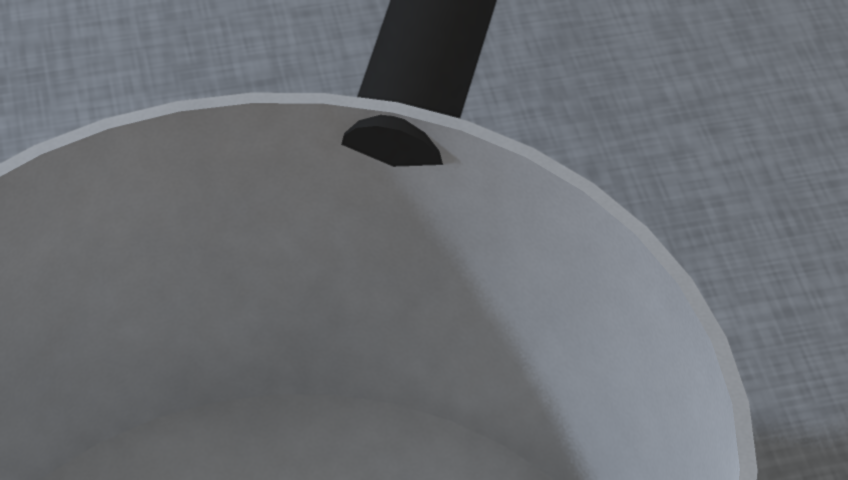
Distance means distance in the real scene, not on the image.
pixel (x=112, y=473) ↔ pixel (x=186, y=269) distance: 53 mm.
nearer the camera, pixel (x=785, y=206) or pixel (x=431, y=76): Pixel (x=431, y=76).
range to pixel (x=318, y=378): 487 mm.
pixel (x=386, y=370) range from camera: 481 mm.
pixel (x=186, y=269) depth from viewpoint: 455 mm.
estimated depth of pixel (x=112, y=473): 476 mm.
